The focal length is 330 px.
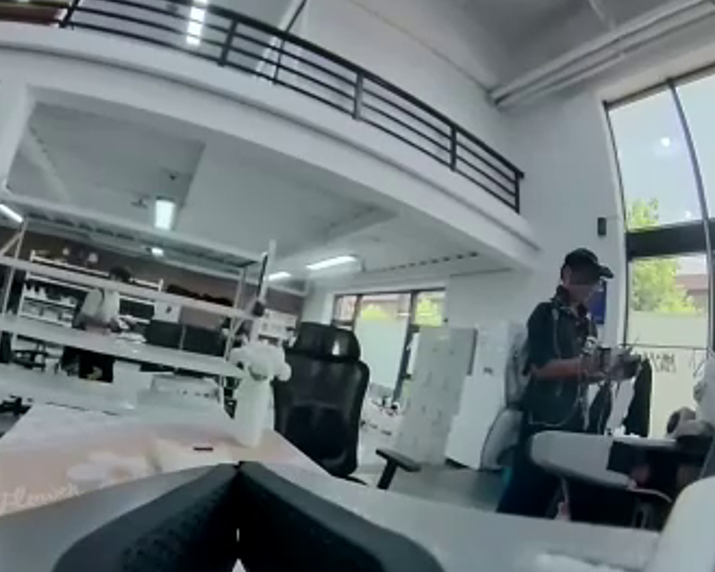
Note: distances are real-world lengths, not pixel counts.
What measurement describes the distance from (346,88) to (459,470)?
164.64 inches

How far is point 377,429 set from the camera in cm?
509.3

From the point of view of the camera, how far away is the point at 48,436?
417mm

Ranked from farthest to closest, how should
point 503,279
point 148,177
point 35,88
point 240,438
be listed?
point 503,279
point 148,177
point 35,88
point 240,438

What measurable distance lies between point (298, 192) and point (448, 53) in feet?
8.957

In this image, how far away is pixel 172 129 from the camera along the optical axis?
1.935m

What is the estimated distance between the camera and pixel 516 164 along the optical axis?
4.558 m

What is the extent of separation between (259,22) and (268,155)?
54.76 inches

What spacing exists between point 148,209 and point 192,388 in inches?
98.87

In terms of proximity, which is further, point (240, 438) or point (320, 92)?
point (320, 92)

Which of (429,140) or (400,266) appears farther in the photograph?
(400,266)

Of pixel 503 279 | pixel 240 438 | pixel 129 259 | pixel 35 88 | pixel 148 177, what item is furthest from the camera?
pixel 129 259

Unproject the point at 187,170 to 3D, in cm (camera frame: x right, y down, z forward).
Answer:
(-170.4, -125.7, 302.2)

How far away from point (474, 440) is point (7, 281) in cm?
483.3

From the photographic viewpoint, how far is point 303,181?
3112mm

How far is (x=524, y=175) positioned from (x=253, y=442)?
4.822 meters

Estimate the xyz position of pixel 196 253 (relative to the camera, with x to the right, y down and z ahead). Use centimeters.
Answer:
(-125.4, -27.3, 237.9)

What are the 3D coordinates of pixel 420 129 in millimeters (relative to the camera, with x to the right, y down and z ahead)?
(728, -1627, 3454)

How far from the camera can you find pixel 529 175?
14.390ft

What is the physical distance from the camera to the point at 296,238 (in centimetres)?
471.3

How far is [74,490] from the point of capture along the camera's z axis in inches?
12.32

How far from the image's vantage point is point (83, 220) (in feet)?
5.492

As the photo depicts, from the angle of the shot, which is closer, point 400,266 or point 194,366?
point 194,366
